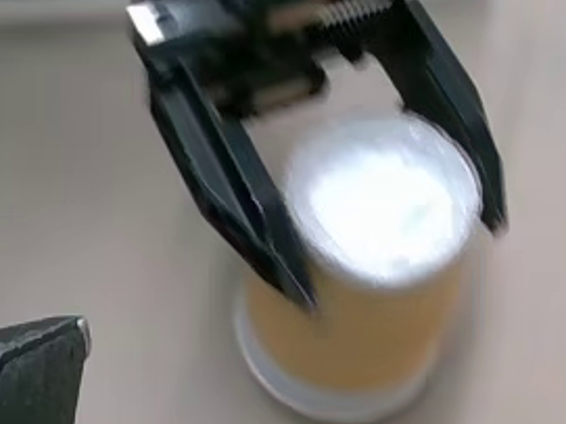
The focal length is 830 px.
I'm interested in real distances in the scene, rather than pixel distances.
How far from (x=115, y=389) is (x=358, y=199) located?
0.383ft

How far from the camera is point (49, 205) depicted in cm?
31.9

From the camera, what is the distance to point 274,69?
25.6cm

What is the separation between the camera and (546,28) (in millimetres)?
388

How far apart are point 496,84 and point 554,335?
119 mm

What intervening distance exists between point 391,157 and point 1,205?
164 mm

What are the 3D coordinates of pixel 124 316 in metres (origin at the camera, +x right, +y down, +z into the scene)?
(-0.057, 0.038, 0.296)

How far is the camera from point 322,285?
0.720ft

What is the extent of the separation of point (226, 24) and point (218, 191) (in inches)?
1.91

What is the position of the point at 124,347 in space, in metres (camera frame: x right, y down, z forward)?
(-0.056, 0.048, 0.290)

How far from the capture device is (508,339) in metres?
0.301

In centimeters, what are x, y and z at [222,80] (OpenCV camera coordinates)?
(-1.8, -3.8, 24.8)

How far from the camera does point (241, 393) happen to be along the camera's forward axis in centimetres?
28.3

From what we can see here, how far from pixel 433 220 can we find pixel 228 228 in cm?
5.5

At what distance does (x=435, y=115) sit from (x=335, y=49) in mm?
37

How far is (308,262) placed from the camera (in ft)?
0.719

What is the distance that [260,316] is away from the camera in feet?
0.840

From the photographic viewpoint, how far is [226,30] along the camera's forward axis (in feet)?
0.778
